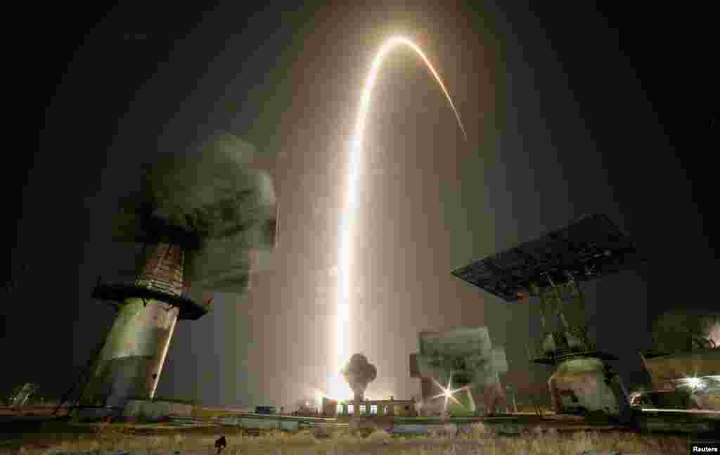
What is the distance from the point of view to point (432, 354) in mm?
37625

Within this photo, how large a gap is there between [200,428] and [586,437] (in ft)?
42.2

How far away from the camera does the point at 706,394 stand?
2472 cm

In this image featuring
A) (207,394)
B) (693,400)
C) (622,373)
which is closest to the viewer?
(693,400)

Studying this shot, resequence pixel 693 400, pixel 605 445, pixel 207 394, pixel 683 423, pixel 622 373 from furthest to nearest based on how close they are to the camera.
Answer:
pixel 207 394, pixel 622 373, pixel 693 400, pixel 683 423, pixel 605 445

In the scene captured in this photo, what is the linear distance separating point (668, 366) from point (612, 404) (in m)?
18.9

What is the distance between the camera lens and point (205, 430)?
35.4 feet

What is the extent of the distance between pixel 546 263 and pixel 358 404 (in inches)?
1022

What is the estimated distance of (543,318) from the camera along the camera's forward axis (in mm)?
27734

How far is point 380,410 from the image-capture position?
3603 cm

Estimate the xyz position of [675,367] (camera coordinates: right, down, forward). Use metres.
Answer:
(32.51, 14.42, 30.86)

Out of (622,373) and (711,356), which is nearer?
(711,356)

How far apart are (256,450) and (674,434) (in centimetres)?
1238

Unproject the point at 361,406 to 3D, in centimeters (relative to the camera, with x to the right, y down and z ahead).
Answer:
(13, 2250, 3756)

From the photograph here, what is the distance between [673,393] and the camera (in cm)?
2728

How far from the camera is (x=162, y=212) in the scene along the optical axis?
20.3 m

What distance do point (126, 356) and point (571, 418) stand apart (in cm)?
2668

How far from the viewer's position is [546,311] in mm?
27953

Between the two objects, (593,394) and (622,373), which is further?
(622,373)

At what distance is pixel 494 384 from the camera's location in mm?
35250

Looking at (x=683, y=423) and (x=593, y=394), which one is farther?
(x=593, y=394)

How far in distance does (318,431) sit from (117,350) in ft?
43.7

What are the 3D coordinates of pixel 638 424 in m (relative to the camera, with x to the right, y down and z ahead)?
(10.59, 7.48, 11.37)
